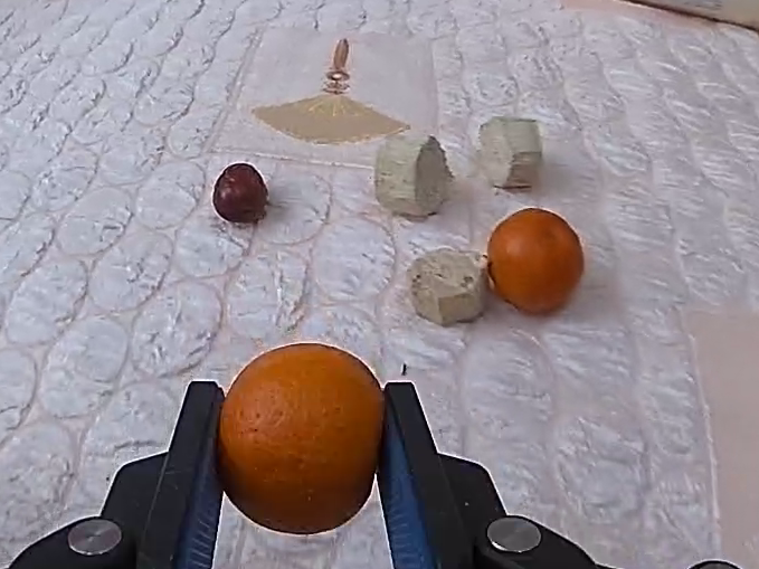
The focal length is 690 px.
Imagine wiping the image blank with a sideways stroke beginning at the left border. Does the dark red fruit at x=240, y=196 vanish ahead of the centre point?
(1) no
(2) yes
2
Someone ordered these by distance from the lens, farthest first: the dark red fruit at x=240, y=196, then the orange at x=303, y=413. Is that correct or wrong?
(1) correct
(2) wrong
1
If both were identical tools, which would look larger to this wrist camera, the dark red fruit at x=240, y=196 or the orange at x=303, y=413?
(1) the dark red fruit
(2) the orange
2
